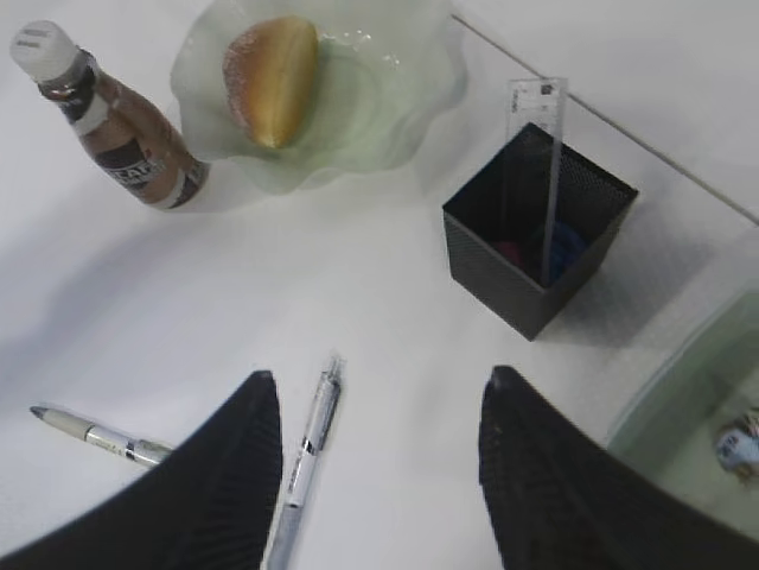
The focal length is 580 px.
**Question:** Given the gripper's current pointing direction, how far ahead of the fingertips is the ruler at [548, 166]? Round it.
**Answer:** Approximately 9 inches.

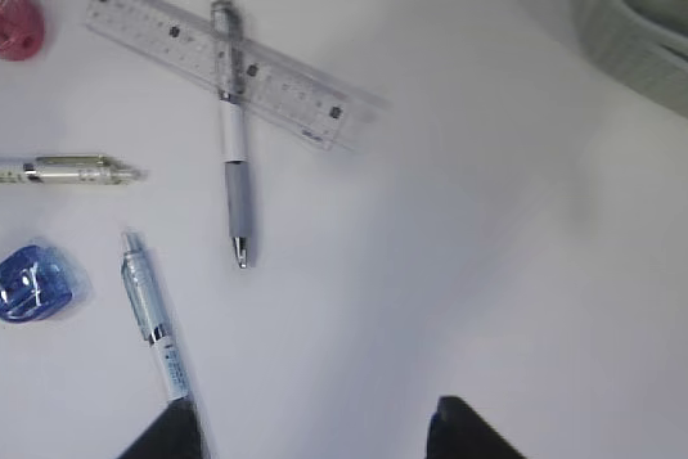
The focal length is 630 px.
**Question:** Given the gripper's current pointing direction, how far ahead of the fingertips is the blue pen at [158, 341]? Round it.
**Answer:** Approximately 8 inches.

